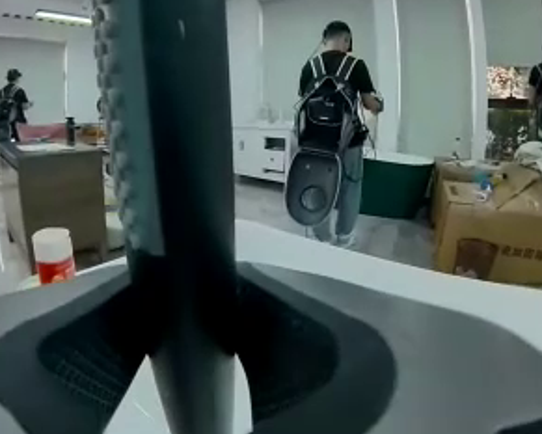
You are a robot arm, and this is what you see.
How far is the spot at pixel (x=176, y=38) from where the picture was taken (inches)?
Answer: I'd say 5.0 in.
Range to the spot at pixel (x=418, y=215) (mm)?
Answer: I'd estimate 4064 mm.
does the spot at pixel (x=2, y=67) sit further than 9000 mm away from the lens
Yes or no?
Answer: no
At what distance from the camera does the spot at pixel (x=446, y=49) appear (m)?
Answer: It's about 4.057 m away.
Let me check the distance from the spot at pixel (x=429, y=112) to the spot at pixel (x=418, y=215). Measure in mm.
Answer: About 1814 mm.
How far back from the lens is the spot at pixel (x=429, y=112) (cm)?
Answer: I'd say 454.9 cm.
